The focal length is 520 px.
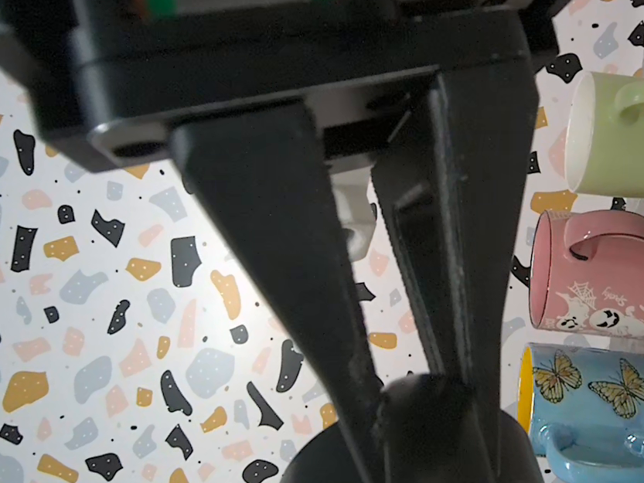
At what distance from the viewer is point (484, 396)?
0.093 m

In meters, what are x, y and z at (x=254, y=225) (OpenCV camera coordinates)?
(-0.009, -0.002, 0.085)

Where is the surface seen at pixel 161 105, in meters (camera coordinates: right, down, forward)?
(-0.021, -0.018, 0.081)

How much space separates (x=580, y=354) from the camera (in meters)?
0.383

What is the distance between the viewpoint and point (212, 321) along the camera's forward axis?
0.688 metres

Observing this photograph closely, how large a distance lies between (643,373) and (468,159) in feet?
1.208

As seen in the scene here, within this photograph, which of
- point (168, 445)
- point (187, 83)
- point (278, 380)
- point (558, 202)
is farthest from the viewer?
point (168, 445)

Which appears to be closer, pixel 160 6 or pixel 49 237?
pixel 160 6

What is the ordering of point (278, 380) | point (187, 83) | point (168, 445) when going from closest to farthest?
point (187, 83) < point (278, 380) < point (168, 445)

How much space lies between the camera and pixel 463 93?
85 mm

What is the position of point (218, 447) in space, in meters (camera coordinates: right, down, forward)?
(-0.111, 0.231, 0.697)

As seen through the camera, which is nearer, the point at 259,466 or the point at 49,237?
the point at 259,466

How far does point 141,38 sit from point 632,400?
397 millimetres

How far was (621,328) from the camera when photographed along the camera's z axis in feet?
1.089

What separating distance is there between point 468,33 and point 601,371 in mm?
363

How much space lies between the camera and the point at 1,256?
2.495 feet

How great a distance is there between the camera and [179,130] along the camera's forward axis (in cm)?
8.3

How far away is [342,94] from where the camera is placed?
3.40 inches

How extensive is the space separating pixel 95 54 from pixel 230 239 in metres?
0.029

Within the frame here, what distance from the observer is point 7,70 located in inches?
3.53

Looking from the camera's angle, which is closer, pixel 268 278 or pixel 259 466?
pixel 268 278

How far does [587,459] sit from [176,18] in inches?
14.83

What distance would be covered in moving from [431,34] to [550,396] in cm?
35.0
